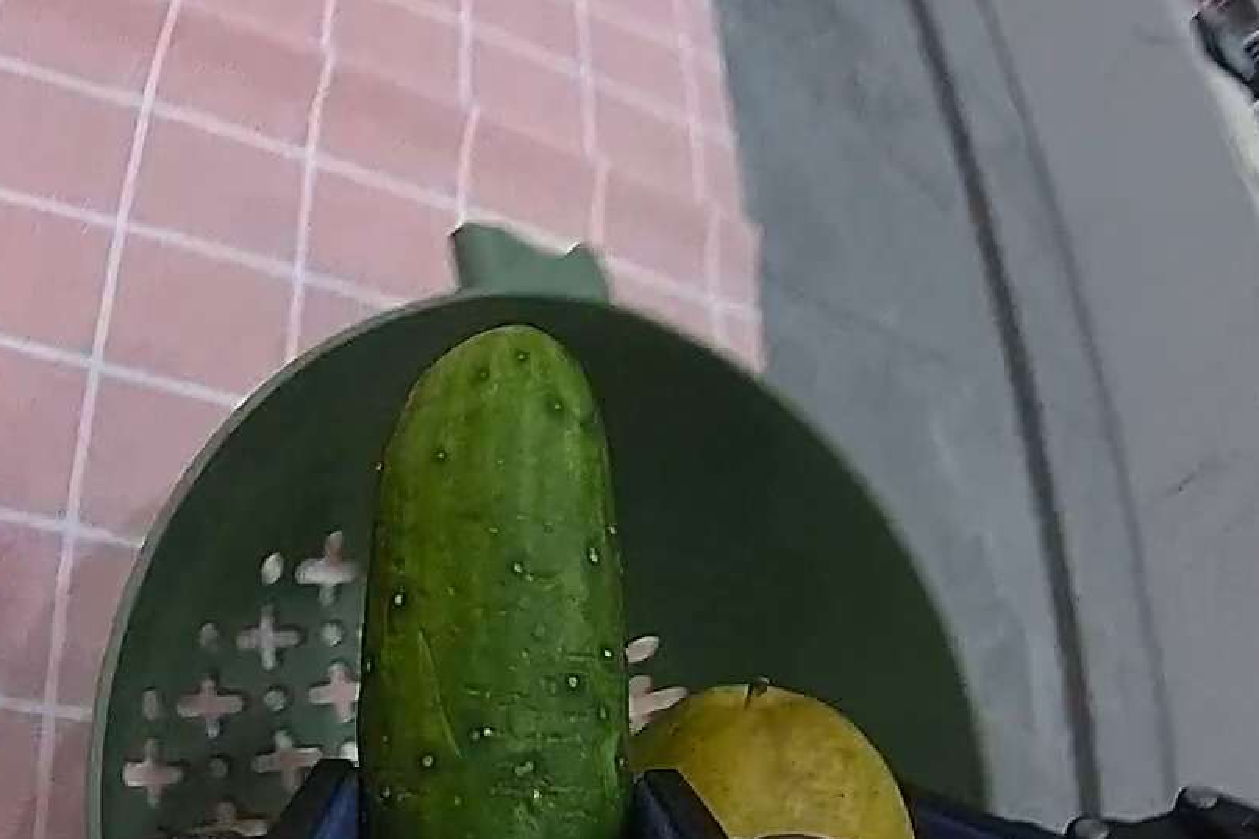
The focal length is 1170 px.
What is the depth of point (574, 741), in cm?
12.8
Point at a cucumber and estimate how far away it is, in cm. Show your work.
Position in the image: (491, 711)
Edge pixels: (360, 728), (627, 718)
Span in the image = √((627 − 360)² + (728 − 718)²) = 267 px
Real span ≈ 3.1 cm
Distance from the camera = focal length × real span ÷ span in the image = 1170 × 3.1 ÷ 267 = 13.6 cm
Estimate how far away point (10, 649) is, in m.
0.21
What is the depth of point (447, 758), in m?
0.13
